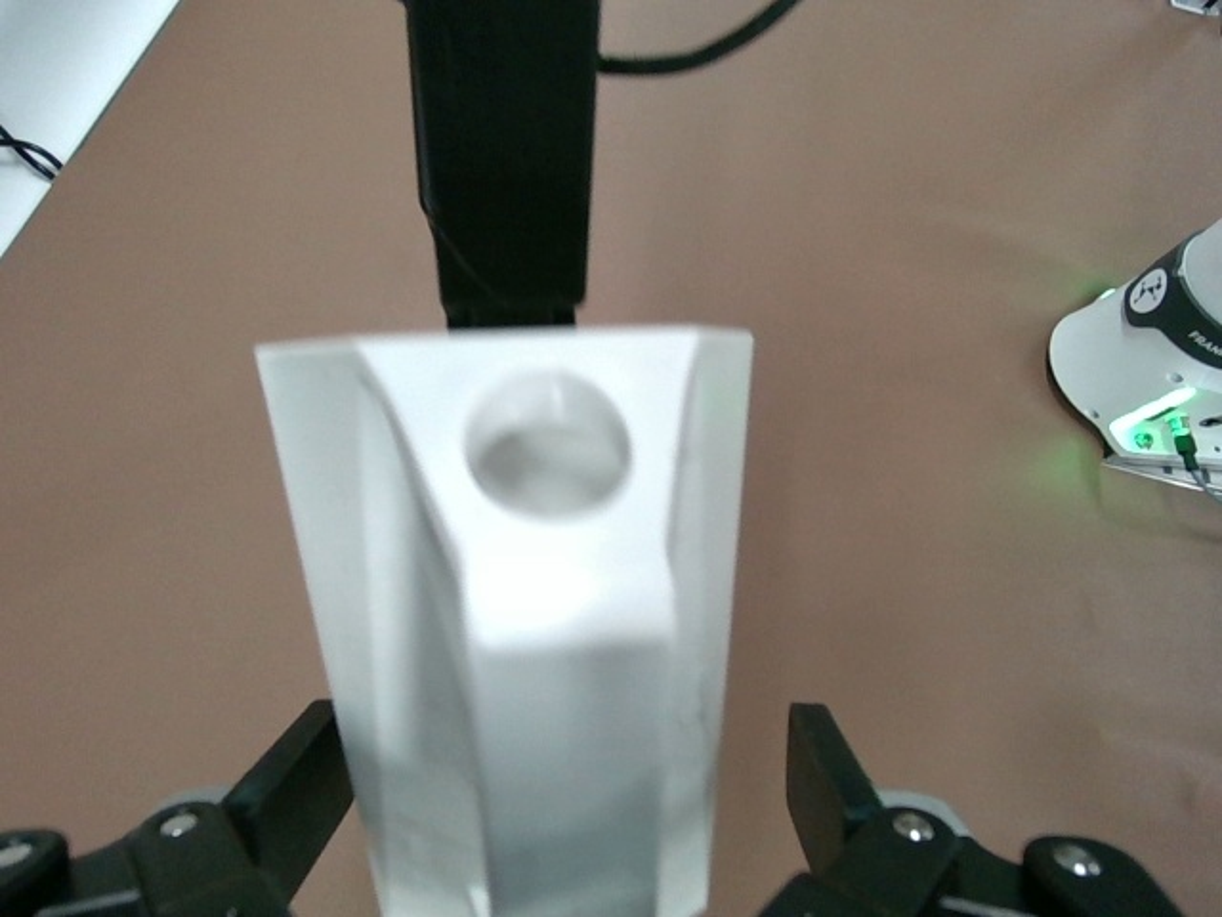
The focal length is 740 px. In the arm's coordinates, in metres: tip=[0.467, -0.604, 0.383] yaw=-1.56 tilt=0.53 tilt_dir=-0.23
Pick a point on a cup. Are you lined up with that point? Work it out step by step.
Cup: pixel (526, 633)
Spot straight below the gripper: (570, 746)
Error right in the picture ≈ -0.012 m
Error up in the picture ≈ 0.009 m
Picture right, in the arm's axes = (cos(yaw), sin(yaw)) = (cos(-1.56), sin(-1.56)) = (0.011, -1.000)
Picture up, in the arm's axes = (-sin(yaw), cos(yaw)) = (1.000, 0.011)
Move = error right × picture right + error up × picture up = -0.012 × (0.011, -1.000) + 0.009 × (1.000, 0.011) = (0.009, 0.012) m
Target = tip + move = (0.467, -0.604) + (0.009, 0.012) = (0.476, -0.592) m
Length of the move = √(0.009² + 0.012²) = 0.015 m
Lined up (within 0.02 m)? 0.015 < 0.02, so yes
